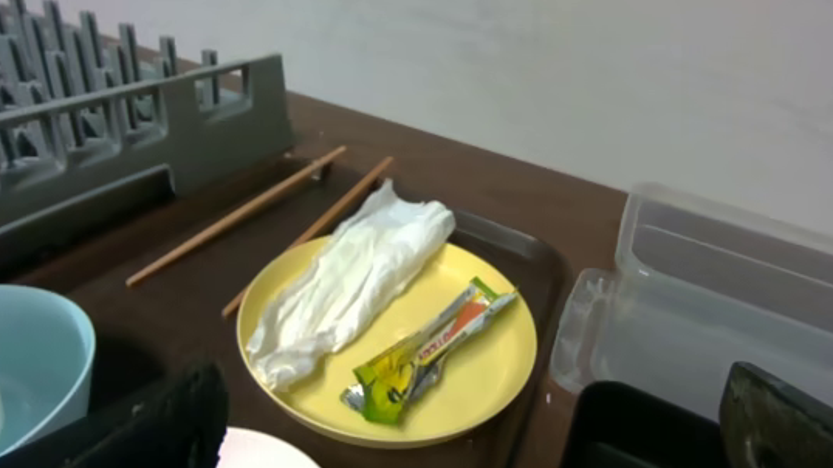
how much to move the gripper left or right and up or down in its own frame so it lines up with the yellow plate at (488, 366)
right: 1.2 centimeters, down: 14.3 centimeters
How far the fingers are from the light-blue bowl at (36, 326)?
roughly 26.1 centimeters
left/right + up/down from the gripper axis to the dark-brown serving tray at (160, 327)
left: 18.5 centimeters, down: 11.0 centimeters
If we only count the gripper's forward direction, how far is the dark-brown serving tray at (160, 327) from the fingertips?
roughly 17.3 centimeters
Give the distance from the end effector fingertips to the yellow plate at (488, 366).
roughly 22.9 centimeters
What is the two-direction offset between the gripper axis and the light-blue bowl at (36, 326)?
left: 21.4 centimeters, down: 7.8 centimeters
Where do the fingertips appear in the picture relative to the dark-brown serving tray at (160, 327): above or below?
below
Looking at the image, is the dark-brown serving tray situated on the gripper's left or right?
left
